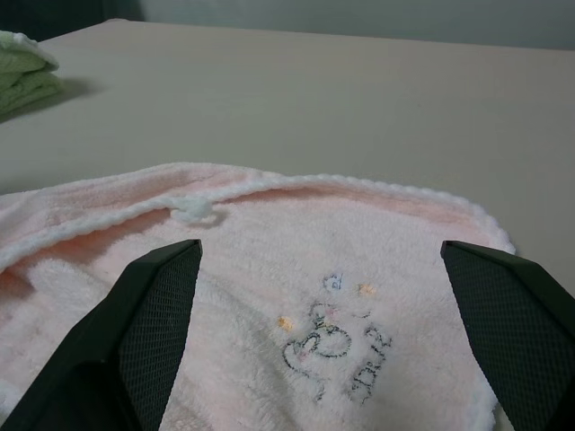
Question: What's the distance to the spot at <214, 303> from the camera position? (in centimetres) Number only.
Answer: 18.4

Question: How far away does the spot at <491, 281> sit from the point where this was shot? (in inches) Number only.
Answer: 3.2

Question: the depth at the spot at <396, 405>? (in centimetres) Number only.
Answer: 14.7

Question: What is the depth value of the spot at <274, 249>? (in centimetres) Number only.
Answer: 21.7

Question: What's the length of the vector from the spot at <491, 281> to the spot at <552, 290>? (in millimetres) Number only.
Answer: 13

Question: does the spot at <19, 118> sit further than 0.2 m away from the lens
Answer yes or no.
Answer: yes

